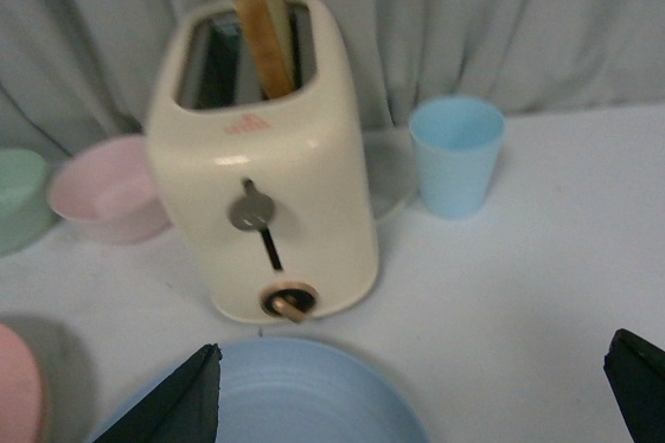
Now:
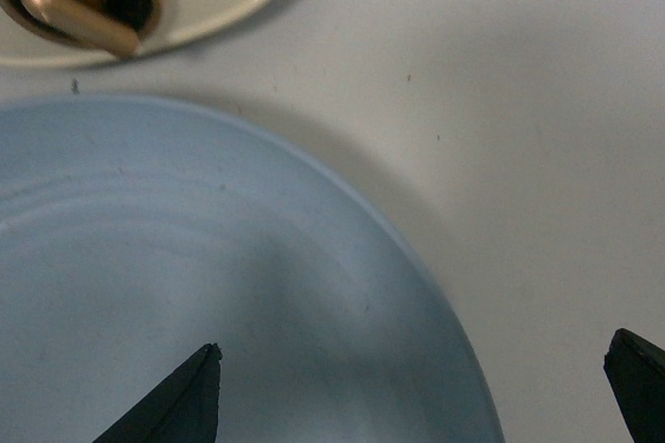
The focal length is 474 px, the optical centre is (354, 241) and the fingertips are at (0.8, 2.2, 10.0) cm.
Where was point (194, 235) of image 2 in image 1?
[313, 403]
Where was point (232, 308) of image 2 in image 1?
[328, 440]
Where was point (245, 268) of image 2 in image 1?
[336, 420]
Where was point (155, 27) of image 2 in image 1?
[311, 311]
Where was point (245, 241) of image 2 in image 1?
[336, 407]
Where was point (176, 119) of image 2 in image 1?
[315, 350]
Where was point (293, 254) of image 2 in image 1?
[359, 416]
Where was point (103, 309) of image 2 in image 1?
[267, 436]
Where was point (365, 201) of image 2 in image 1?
[394, 392]
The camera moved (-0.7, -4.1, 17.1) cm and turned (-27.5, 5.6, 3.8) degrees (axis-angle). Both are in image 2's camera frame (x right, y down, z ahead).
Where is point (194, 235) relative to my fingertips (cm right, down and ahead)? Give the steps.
Match in image 1: (313, 403)
Lens distortion: small
Corrected for the turn = (313, 403) rotated by (27.5, -5.6, -3.8) degrees = (271, 173)
Parallax in x = 271 − 194 = 77 px
Pixels from centre = 271 − 354 = -83 px
Depth = (focal length × move right − pixels from centre × move ahead) ÷ parallax = (474 × (-0.7) − (-83) × 17.1) ÷ 77 = (-331.8 − (-1419.3)) ÷ 77 = 1087.5 ÷ 77 = 14.1 cm
Right of the camera = (x − centre x) × depth ÷ focal length = (194 − 354) × 14.1 ÷ 474 = -4.8 cm
Down from the camera = (y − centre y) × depth ÷ focal length = (235 − 241) × 14.1 ÷ 474 = -0.2 cm
Offset = (right, down, depth) − fingertips = (-4.8, -0.2, 14.1) − (0.8, 2.2, 10.0) = (-5.6, -2.4, 4.1) cm
Between the fingers? no
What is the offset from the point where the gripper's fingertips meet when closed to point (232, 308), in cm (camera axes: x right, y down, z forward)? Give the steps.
Match in image 1: (328, 440)
Lens distortion: small
Corrected for the turn = (328, 440) rotated by (27.5, -5.6, -3.8) degrees = (289, 205)
Parallax in y = 205 − 308 = -103 px
Pixels from centre = 205 − 241 = -36 px
Depth = (focal length × move down − pixels from centre × move ahead) ÷ parallax = (474 × (-4.1) − (-36) × 17.1) ÷ (-103) = (-1943.4 − (-615.6)) ÷ (-103) = -1327.8 ÷ (-103) = 12.9 cm
Right of the camera = (x − centre x) × depth ÷ focal length = (232 − 354) × 12.9 ÷ 474 = -3.3 cm
Down from the camera = (y − centre y) × depth ÷ focal length = (308 − 241) × 12.9 ÷ 474 = 1.8 cm
Offset = (right, down, depth) − fingertips = (-3.3, 1.8, 12.9) − (0.8, 2.2, 10.0) = (-4.1, -0.4, 2.9) cm
Between the fingers? no
